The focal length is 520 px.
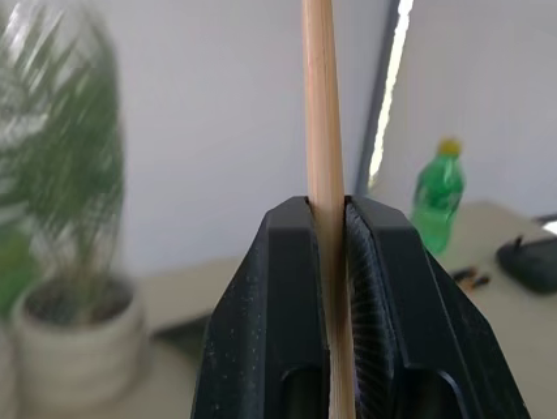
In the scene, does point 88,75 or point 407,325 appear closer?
point 407,325

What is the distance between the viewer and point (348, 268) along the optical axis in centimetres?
9.1

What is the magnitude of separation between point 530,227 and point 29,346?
72.0 cm

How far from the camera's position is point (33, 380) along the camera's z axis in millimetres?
399

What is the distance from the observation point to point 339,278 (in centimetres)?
9.3

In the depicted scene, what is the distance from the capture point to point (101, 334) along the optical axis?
41.3cm

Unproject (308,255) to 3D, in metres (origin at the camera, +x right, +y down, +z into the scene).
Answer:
(0.004, 0.006, 0.074)

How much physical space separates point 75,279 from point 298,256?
0.373 m

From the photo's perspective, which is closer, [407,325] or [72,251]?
[407,325]

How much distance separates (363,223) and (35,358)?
1.258 feet

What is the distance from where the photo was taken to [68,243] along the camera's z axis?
0.396m

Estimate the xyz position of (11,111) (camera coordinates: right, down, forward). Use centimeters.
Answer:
(-17.6, -6.5, 33.9)

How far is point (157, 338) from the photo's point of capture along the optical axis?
477 millimetres

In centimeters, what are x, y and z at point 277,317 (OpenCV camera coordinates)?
(0.0, 1.3, 6.5)

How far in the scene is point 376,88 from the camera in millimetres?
993

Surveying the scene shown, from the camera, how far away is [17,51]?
33.5cm

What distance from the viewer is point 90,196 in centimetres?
39.4

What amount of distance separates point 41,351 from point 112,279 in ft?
0.241

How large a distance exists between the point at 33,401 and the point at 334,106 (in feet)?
1.287

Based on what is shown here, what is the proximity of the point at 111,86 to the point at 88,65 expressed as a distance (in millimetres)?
24
